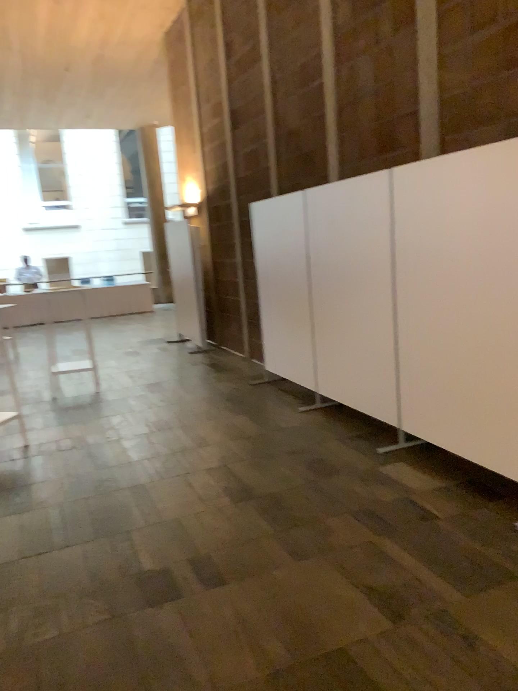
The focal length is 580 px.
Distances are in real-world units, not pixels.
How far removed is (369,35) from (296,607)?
12.5ft

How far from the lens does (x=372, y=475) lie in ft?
12.0

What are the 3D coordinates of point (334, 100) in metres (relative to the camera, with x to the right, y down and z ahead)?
(0.61, -1.98, 4.68)

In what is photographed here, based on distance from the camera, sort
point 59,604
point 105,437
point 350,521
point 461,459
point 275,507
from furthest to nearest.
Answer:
point 105,437 → point 461,459 → point 275,507 → point 350,521 → point 59,604

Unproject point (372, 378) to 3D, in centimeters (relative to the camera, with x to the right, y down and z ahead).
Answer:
(85, 26, 434)

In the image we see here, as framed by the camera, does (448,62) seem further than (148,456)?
No

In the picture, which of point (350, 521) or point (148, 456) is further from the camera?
point (148, 456)

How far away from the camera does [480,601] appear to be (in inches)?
93.7

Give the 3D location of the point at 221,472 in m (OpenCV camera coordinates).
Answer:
(-0.26, 0.88, 3.92)

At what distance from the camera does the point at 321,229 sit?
4.70m

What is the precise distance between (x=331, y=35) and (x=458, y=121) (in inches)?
67.7

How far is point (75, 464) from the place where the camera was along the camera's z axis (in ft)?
14.1

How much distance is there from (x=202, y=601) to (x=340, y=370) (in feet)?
8.56

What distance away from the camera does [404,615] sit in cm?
232

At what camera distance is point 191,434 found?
473cm

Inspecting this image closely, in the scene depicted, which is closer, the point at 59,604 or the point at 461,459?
the point at 59,604

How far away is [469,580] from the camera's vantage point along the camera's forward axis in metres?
2.53

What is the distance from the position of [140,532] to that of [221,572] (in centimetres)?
67

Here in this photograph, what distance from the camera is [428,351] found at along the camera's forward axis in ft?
12.0

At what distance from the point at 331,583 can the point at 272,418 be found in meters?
2.47

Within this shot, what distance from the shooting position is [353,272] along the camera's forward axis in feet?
14.2

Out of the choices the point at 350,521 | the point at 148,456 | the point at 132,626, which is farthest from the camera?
the point at 148,456

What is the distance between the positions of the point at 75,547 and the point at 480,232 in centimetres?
275
